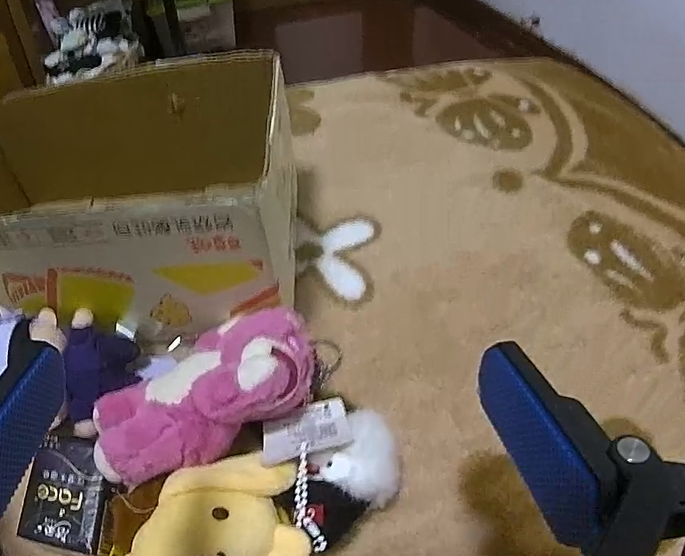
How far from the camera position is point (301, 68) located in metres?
1.492

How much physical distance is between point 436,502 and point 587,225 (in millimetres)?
218

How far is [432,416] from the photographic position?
0.817ft

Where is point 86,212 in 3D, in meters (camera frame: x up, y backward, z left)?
(0.027, -0.198, 0.114)

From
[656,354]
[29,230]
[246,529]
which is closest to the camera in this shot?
[246,529]

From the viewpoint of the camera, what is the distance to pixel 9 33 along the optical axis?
999 mm

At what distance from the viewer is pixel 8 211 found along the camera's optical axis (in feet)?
1.111

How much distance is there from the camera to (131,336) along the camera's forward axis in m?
0.255

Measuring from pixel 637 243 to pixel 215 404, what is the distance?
0.989 ft

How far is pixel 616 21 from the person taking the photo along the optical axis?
1066 millimetres

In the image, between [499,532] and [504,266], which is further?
[504,266]

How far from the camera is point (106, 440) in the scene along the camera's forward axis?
0.188m

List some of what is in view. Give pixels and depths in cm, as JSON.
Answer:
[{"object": "yellow dog plush", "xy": [207, 552], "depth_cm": 16.7}, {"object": "blanket", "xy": [554, 233], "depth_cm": 31.7}, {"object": "pink plush", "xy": [211, 393], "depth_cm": 20.2}, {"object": "small black-and-white fluffy charm", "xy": [359, 464], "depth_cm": 19.5}, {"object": "open cardboard box", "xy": [116, 233], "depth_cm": 20.9}]

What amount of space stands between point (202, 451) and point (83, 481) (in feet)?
0.227

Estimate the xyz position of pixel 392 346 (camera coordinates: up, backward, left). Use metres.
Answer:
(-0.039, -0.276, -0.029)

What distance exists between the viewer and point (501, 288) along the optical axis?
29.2cm

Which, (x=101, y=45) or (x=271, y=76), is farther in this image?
(x=101, y=45)

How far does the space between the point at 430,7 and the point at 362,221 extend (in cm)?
191.4
